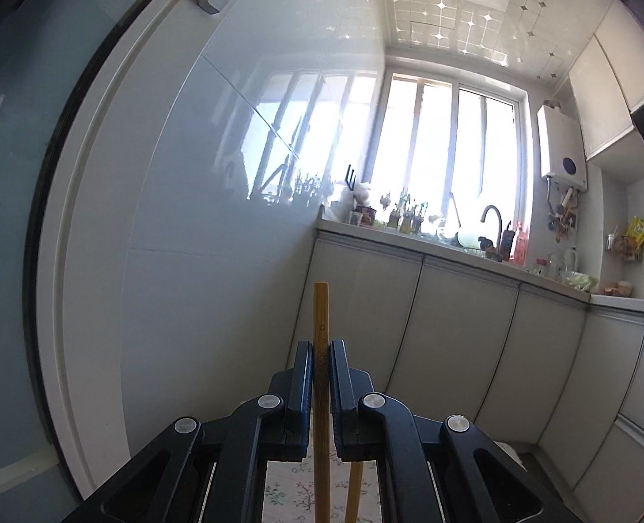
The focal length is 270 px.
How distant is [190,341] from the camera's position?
44.8 cm

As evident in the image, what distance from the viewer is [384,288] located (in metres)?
0.953

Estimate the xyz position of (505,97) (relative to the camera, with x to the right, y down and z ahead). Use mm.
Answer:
(1417, -1310, 1475)

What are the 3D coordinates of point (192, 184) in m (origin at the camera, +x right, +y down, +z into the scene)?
(-0.201, -0.122, 0.380)

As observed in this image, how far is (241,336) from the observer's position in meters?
0.639

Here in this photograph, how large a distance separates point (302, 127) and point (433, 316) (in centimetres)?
75.5

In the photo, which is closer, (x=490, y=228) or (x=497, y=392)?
(x=497, y=392)

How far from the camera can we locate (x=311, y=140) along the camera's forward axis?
0.779 meters

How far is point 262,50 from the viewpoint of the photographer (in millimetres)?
417

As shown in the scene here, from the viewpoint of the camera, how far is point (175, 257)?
380 millimetres

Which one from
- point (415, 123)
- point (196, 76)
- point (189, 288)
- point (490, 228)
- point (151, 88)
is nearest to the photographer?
point (151, 88)

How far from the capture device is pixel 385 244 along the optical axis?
0.962 metres

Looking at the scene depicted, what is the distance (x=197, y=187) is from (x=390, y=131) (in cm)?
165.0

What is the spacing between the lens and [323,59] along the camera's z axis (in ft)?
2.257

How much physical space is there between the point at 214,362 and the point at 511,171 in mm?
1989

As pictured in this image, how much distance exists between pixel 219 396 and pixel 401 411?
643mm

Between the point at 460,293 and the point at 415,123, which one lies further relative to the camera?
the point at 415,123

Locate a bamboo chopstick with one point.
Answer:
(320, 309)

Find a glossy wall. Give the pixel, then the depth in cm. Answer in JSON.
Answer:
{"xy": [188, 234], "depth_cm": 39.9}
